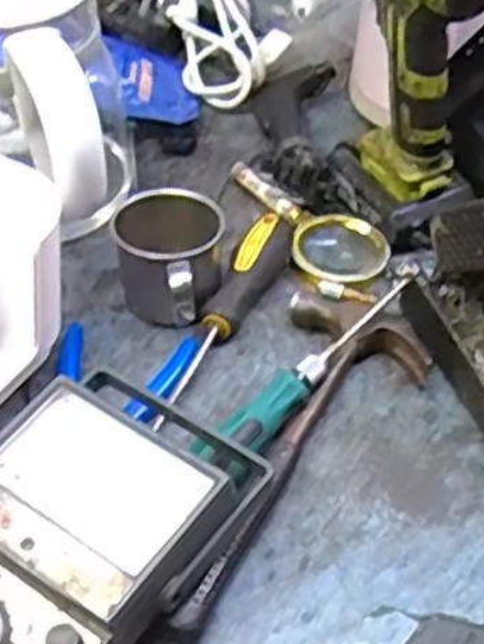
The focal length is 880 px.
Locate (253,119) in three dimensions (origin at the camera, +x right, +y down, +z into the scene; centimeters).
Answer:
(1.1, -17.2, 77.7)

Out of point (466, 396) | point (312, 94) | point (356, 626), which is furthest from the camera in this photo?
point (312, 94)

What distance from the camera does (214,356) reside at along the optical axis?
566 mm

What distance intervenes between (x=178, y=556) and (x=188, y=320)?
7.25 inches

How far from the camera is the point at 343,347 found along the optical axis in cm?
54.0

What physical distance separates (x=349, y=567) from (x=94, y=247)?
31.3 centimetres

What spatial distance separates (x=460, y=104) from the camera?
0.645m

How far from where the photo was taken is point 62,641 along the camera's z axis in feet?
1.208

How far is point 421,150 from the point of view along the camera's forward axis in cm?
62.2

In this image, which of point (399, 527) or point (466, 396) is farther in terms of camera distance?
point (466, 396)

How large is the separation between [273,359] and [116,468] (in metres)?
0.157

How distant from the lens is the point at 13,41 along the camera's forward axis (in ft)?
1.821

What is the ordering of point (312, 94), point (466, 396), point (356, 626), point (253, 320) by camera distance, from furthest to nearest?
1. point (312, 94)
2. point (253, 320)
3. point (466, 396)
4. point (356, 626)

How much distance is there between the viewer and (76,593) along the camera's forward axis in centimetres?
38.5

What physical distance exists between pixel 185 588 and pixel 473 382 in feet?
0.719

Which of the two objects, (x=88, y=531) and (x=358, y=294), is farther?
(x=358, y=294)

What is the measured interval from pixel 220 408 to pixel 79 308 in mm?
134

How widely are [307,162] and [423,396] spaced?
220 millimetres

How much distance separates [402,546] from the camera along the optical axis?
0.462 meters

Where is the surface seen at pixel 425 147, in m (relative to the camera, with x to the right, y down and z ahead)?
(0.129, -0.122, 0.623)

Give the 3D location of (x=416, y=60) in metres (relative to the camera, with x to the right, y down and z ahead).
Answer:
(0.113, -0.168, 0.582)

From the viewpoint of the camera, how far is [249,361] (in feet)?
1.857

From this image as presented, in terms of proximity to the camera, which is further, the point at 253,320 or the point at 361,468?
the point at 253,320
